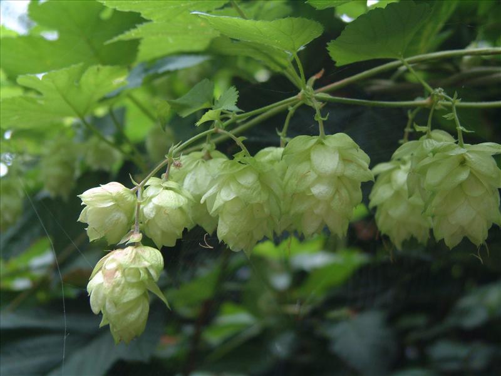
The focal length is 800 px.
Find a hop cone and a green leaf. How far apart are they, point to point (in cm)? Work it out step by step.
Hop cone: pixel (323, 182), depth ≈ 26.0 cm
Green leaf: pixel (268, 31), depth ≈ 26.7 cm
Difference across the image ≈ 5.4 cm
Depth difference = 26.7 - 26.0 = 0.7 cm
Distance = sqrt(difference across the image^2 + depth difference^2) = sqrt(5.4^2 + 0.7^2) = 5.4 cm
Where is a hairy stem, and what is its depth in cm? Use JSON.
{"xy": [287, 123], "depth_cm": 29.2}
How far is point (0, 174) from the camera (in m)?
0.387
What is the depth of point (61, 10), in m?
0.377
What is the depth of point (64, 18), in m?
0.381
